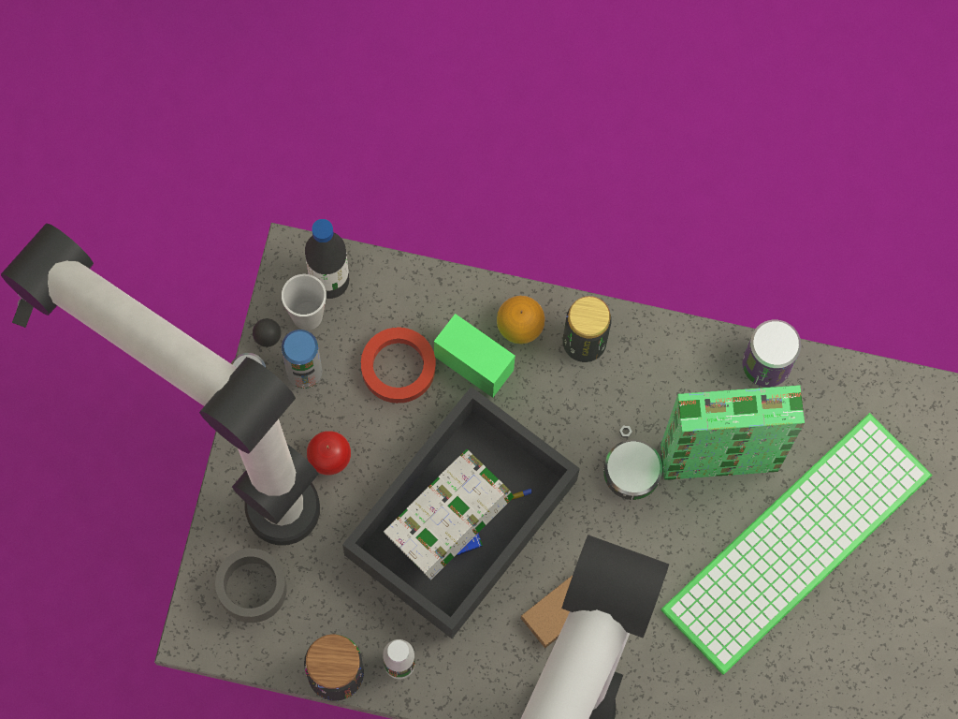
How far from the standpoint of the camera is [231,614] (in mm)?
3553

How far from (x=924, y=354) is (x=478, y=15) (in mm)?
1052

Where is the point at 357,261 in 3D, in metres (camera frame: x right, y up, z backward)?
(-0.184, 0.148, -3.729)

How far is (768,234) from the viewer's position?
4548 millimetres

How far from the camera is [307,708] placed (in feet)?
14.065

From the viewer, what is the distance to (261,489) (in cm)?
337.8

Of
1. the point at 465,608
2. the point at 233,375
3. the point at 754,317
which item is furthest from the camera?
the point at 754,317

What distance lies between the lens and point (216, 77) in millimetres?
4621

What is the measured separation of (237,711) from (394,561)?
2.672ft

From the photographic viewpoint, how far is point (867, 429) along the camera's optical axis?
3.648 meters

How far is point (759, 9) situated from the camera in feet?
15.342

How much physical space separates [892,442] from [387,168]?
130.4 cm

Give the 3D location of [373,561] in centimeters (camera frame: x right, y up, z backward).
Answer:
(-15.1, -28.9, -352.2)

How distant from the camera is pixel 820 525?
360.7 centimetres

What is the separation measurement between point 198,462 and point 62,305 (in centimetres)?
122.0

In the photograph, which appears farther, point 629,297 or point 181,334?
point 629,297
